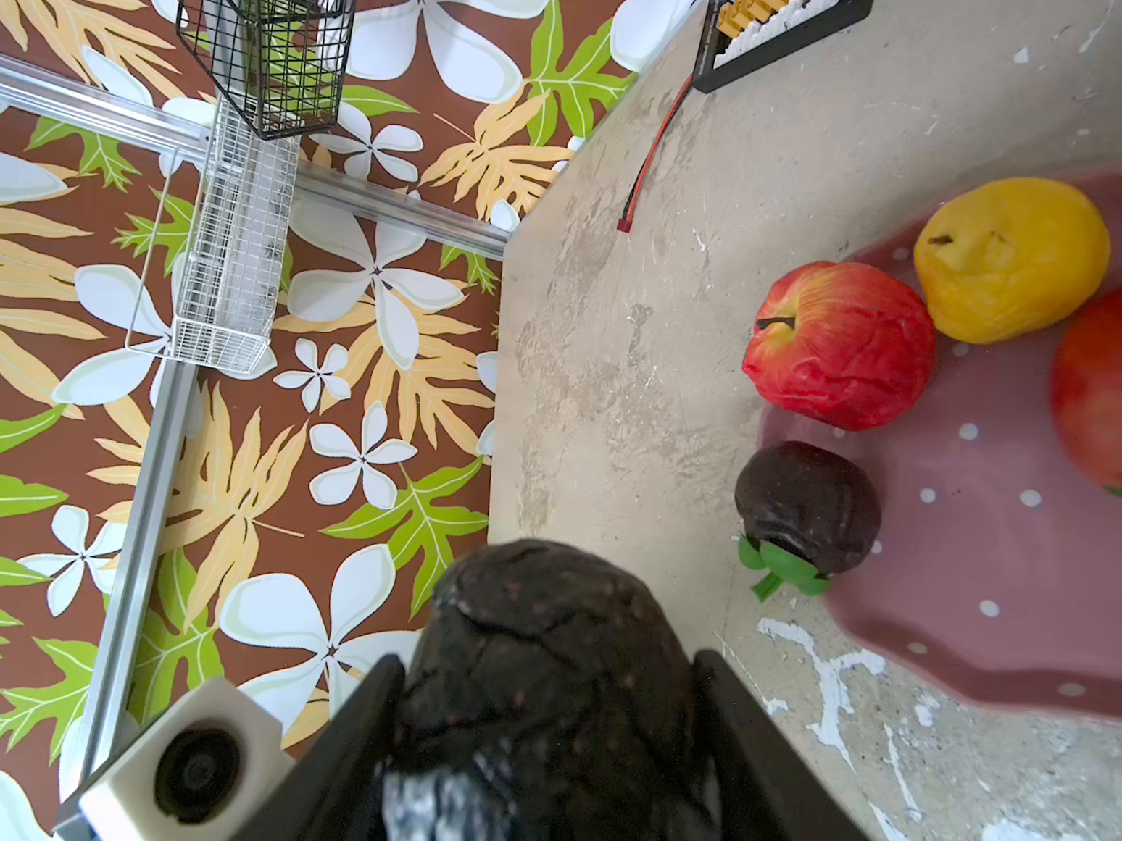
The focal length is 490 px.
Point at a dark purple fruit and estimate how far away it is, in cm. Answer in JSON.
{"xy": [807, 498], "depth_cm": 21.5}
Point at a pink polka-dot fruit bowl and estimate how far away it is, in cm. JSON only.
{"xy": [1024, 589], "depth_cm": 18.9}
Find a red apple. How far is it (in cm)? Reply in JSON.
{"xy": [841, 350], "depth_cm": 20.1}
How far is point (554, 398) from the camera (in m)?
0.579
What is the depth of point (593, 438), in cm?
49.2
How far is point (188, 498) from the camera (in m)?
0.588
